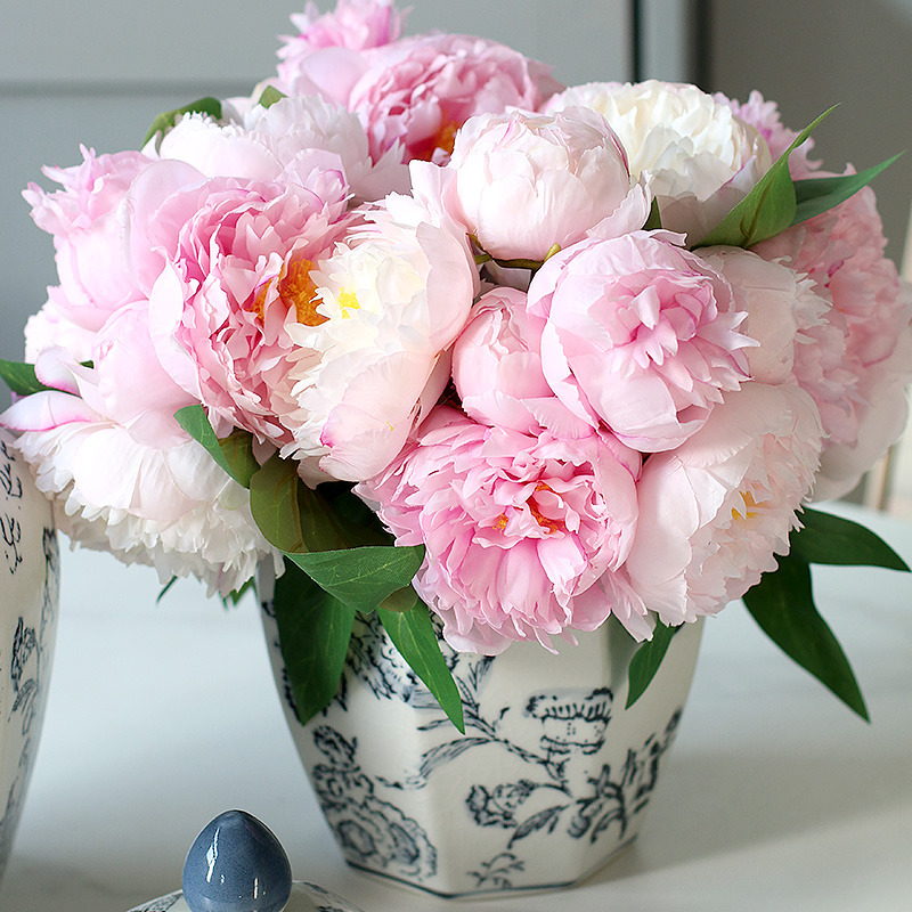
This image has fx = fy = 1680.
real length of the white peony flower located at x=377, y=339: 11 centimetres
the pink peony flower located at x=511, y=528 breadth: 10 centimetres
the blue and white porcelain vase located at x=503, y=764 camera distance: 77 centimetres
